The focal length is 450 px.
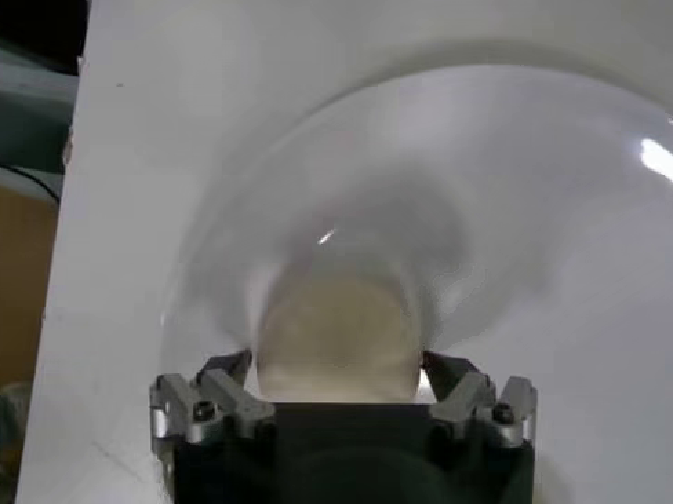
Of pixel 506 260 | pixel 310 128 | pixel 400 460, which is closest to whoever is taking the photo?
pixel 400 460

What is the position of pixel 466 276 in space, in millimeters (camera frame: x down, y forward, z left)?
(12, 232, -66)

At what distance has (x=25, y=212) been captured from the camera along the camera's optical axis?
963 millimetres

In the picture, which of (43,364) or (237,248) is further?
(43,364)

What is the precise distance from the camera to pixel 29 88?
0.716 m

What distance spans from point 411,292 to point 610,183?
10.7cm

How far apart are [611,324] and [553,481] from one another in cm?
8.6

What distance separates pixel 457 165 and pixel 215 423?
6.29 inches

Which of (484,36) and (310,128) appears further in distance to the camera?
(484,36)

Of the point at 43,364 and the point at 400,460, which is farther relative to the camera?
the point at 43,364

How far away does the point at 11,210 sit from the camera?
96.4cm

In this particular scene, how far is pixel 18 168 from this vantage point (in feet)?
2.453

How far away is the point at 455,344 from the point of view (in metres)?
0.234

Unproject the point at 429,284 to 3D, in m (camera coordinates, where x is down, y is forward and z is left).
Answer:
(0.017, 0.232, -0.047)

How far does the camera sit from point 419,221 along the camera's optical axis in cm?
22.9

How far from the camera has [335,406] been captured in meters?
0.165

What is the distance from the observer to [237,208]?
0.214 metres

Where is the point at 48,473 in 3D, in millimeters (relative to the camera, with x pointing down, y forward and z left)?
(124, 244, 161)

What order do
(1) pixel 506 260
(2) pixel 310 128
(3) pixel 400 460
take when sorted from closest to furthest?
(3) pixel 400 460 < (2) pixel 310 128 < (1) pixel 506 260

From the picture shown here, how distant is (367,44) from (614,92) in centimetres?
11.7

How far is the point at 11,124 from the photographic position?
2.398 ft

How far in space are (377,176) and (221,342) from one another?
0.114 metres
